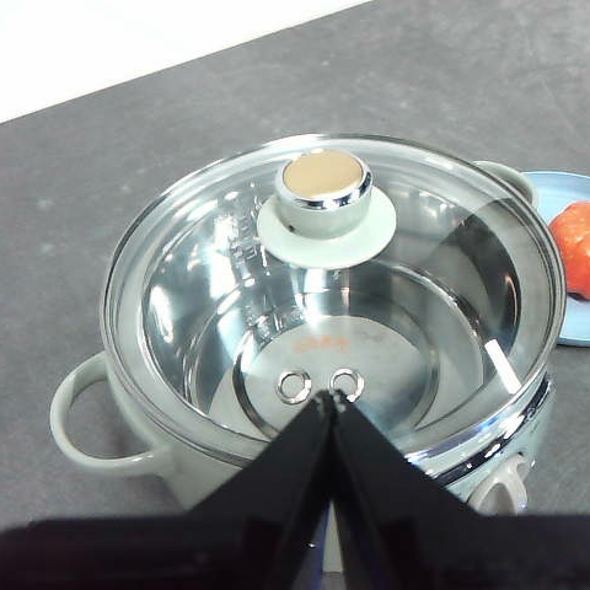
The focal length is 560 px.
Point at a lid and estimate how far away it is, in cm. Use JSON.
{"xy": [218, 310], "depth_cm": 37.2}
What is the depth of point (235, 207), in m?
0.369
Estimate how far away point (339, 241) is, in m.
0.261
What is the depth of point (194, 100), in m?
0.704
